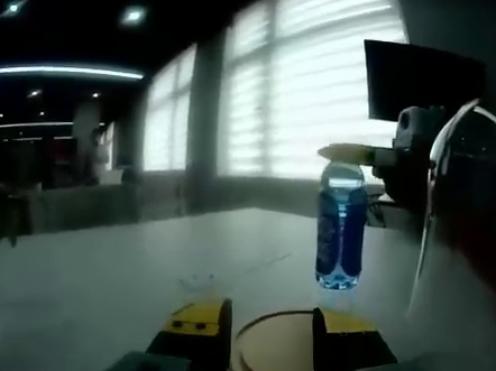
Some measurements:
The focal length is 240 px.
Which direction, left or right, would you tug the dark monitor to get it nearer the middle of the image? left
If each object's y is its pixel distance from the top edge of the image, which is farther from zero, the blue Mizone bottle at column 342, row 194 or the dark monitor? the blue Mizone bottle
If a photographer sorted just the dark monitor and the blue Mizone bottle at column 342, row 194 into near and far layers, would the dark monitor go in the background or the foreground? the background
